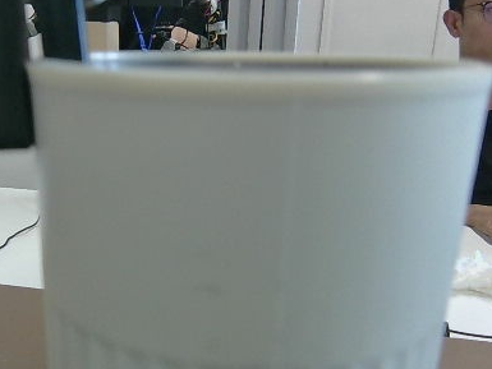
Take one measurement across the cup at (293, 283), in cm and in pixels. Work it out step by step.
Real span ~ 12.1 cm
Edges: (45, 283), (450, 283)
Span in the image = 450 - 45 = 405 px
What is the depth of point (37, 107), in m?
0.170
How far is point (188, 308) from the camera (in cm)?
15.5
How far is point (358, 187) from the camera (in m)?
0.142
